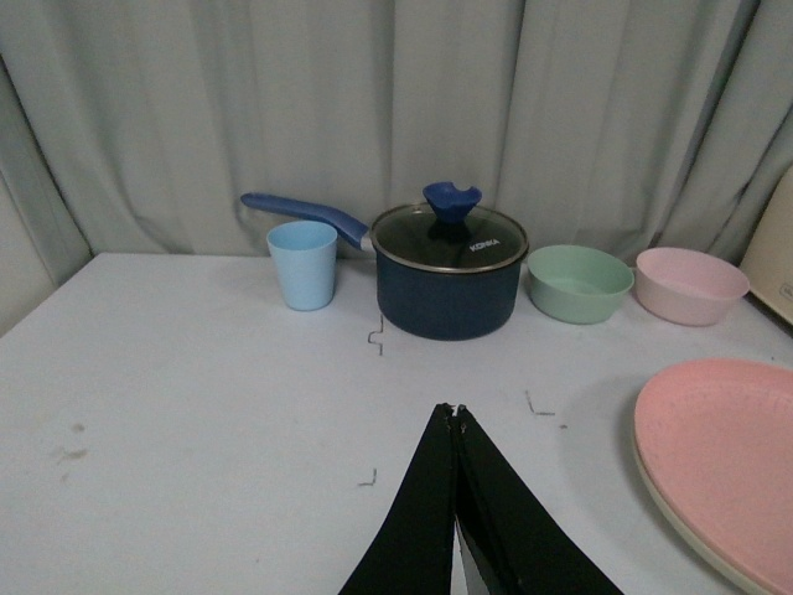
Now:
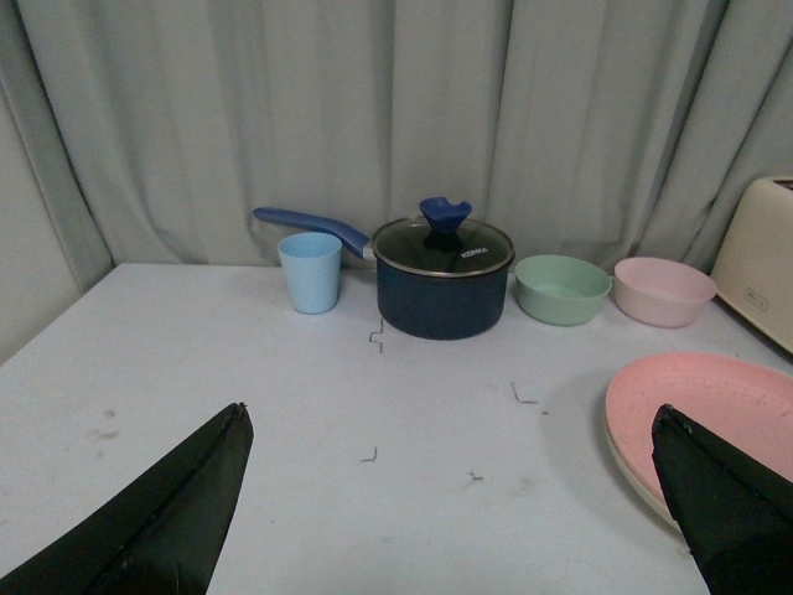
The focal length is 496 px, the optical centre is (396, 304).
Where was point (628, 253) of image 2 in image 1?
[650, 242]
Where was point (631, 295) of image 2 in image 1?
[654, 290]
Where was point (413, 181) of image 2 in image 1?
[416, 164]
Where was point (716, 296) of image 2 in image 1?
[749, 293]
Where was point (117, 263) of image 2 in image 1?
[95, 253]
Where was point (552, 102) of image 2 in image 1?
[572, 75]
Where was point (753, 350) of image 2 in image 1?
[790, 352]
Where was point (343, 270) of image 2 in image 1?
[340, 261]
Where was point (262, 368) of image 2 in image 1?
[249, 374]
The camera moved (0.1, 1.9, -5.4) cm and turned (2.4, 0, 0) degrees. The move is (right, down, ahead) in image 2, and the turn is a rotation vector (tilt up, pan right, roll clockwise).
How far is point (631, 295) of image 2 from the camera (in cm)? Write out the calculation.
Same point in image 1: (654, 290)
Lens distortion: small
Corrected for the turn = (654, 290) rotated by (-2.4, 0, 0) degrees = (654, 311)
Parallax in x = 654 - 631 = 23 px
Pixels from centre = 654 - 396 = 258 px
Depth = (focal length × move right - pixels from centre × move ahead) / parallax = (496 × 0.1 - 258 × (-5.4)) / 23 = (49.6 - (-1393.2)) / 23 = 1442.8 / 23 = 62.7 cm
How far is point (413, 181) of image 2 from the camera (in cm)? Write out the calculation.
Same point in image 1: (416, 164)
Lens distortion: small
Corrected for the turn = (416, 164) rotated by (-2.4, 0, 0) degrees = (416, 186)
Parallax in y = 186 - 181 = 5 px, too small to triangulate
Depth ≈ 62.8 cm
